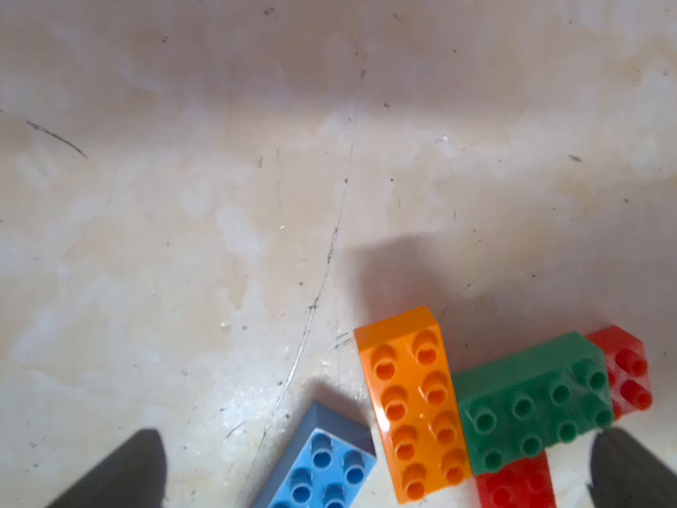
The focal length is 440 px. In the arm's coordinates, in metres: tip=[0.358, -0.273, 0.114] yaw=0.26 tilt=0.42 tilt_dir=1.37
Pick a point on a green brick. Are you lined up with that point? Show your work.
Green brick: pixel (533, 399)
Going straight down, the gripper lands at: (330, 303)
Error right in the picture ≈ 0.077 m
Error up in the picture ≈ -0.030 m
Picture right, in the arm's axes = (cos(yaw), sin(yaw)) = (cos(0.26), sin(0.26)) = (0.966, 0.257)
Picture up, in the arm's axes = (-sin(yaw), cos(yaw)) = (-0.257, 0.966)
Move = error right * picture right + error up * picture up = 0.077 * (0.966, 0.257) + (-0.030) * (-0.257, 0.966) = (0.082, -0.009) m
Goal = tip + move = (0.358, -0.273) + (0.082, -0.009) = (0.440, -0.282) m
Length of the move = sqrt(0.082^2 + (-0.009)^2) = 0.082 m
Lined up (within 0.02 m)? 0.082 >= 0.02, so no
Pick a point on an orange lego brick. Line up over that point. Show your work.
Orange lego brick: pixel (402, 342)
Going straight down, the gripper lands at: (330, 303)
Error right in the picture ≈ 0.024 m
Error up in the picture ≈ -0.004 m
Picture right, in the arm's axes = (cos(yaw), sin(yaw)) = (cos(0.26), sin(0.26)) = (0.966, 0.257)
Picture up, in the arm's axes = (-sin(yaw), cos(yaw)) = (-0.257, 0.966)
Move = error right * picture right + error up * picture up = 0.024 * (0.966, 0.257) + (-0.004) * (-0.257, 0.966) = (0.024, 0.002) m
Goal = tip + move = (0.358, -0.273) + (0.024, 0.002) = (0.382, -0.271) m
Length of the move = sqrt(0.024^2 + 0.002^2) = 0.024 m
Lined up before moving (within 0.02 m)? 0.024 >= 0.02, so no
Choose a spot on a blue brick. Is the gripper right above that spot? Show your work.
Blue brick: pixel (320, 473)
Going straight down, the gripper lands at: (330, 303)
Error right in the picture ≈ -0.007 m
Error up in the picture ≈ -0.063 m
Picture right, in the arm's axes = (cos(yaw), sin(yaw)) = (cos(0.26), sin(0.26)) = (0.966, 0.257)
Picture up, in the arm's axes = (-sin(yaw), cos(yaw)) = (-0.257, 0.966)
Move = error right * picture right + error up * picture up = -0.007 * (0.966, 0.257) + (-0.063) * (-0.257, 0.966) = (0.009, -0.063) m
Goal = tip + move = (0.358, -0.273) + (0.009, -0.063) = (0.367, -0.336) m
Length of the move = sqrt(0.009^2 + (-0.063)^2) = 0.064 m
Lined up (within 0.02 m)? 0.064 >= 0.02, so no
